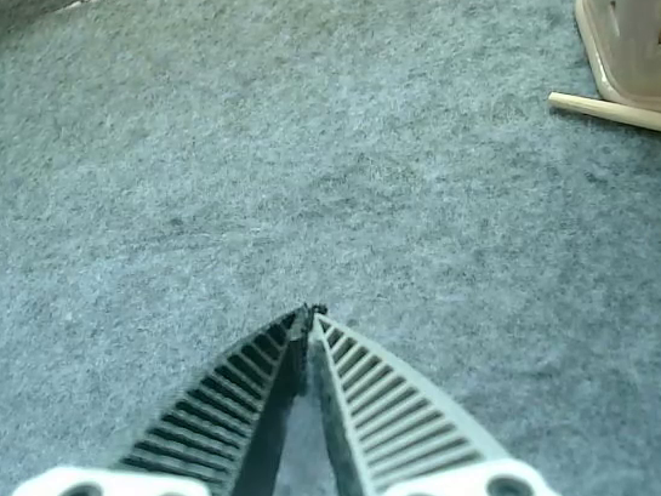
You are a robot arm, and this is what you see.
Along the camera's viewing axis, the spot at [363, 60] is 244 mm out.
The basket at pixel [656, 16] has a depth from the camera of 153 mm.
A straight line from the spot at [210, 484] to the basket at pixel [656, 16] would be 165 mm long.
Checking the spot at [341, 146] against the spot at [110, 170], the one with less depth is the spot at [341, 146].
In camera coordinates, the spot at [210, 484] has a depth of 77 mm.
